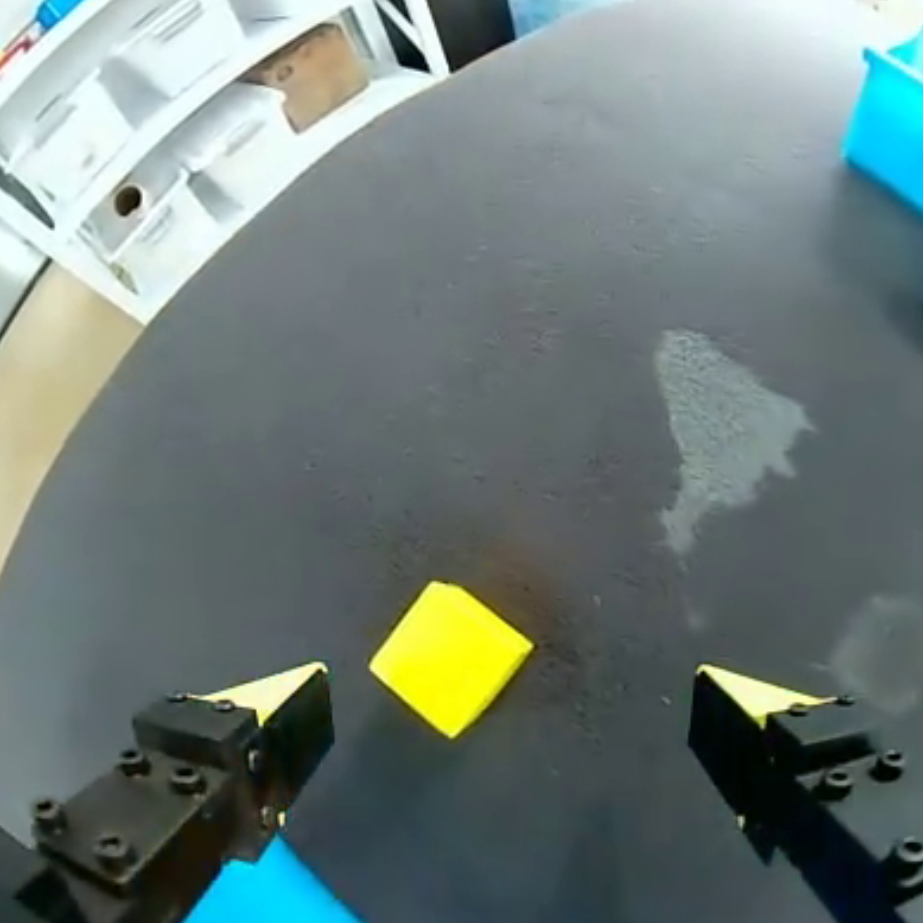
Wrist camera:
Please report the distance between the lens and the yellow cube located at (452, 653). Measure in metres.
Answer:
0.122
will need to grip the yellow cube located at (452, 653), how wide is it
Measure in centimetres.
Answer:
3.1
